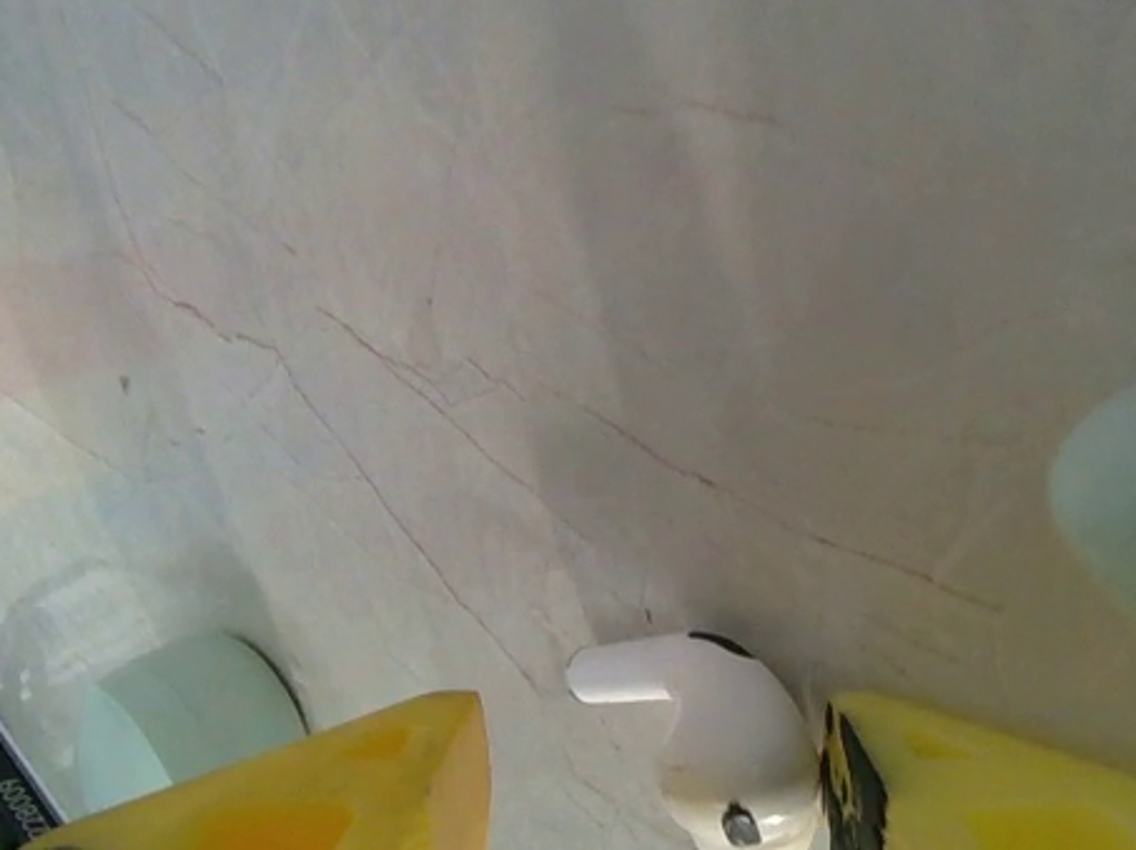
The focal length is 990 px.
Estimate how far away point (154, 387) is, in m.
0.169
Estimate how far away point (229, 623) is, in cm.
17.8
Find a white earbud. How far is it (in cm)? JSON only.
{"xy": [741, 755], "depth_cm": 9.1}
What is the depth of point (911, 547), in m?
0.083
